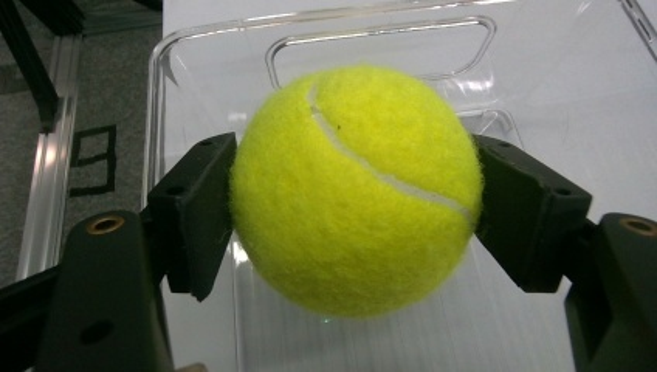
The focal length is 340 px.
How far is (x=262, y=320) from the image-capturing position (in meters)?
0.15

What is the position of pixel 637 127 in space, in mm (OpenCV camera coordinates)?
(164, -31, 177)

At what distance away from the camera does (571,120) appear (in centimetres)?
18.0

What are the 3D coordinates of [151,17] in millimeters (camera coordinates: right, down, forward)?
(-591, -561, 1111)

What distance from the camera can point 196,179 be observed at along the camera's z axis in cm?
8.0

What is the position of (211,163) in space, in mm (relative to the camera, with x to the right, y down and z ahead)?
(-30, -6, 88)

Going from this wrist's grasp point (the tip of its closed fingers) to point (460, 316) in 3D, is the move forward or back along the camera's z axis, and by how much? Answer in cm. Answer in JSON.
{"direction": "forward", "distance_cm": 3.9}

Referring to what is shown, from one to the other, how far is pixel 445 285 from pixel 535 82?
5.01 inches

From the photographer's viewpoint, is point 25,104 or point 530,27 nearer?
point 530,27

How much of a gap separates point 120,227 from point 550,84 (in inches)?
8.54

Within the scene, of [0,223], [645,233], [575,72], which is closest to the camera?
[645,233]

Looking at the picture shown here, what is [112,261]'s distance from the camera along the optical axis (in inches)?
2.47

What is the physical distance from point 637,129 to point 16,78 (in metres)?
1.43

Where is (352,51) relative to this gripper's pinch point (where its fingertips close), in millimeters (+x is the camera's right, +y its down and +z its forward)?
(10, -75, 91)

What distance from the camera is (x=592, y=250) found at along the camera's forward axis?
0.07 metres

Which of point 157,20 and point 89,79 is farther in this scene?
point 157,20

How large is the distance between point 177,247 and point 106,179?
1.01 meters

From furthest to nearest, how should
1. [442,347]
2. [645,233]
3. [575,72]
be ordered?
[575,72] → [442,347] → [645,233]

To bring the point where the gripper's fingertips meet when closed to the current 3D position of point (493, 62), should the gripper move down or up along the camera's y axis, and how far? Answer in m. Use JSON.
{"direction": "up", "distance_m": 0.067}

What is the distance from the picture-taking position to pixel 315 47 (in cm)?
20.0

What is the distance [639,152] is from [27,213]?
1.18 m

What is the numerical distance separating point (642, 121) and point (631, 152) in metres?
0.02

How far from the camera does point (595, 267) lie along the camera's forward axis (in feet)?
0.23

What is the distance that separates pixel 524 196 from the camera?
0.08 metres

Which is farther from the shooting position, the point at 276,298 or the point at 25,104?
the point at 25,104

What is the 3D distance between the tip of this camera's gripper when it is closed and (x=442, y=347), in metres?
0.09

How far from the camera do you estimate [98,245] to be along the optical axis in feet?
0.22
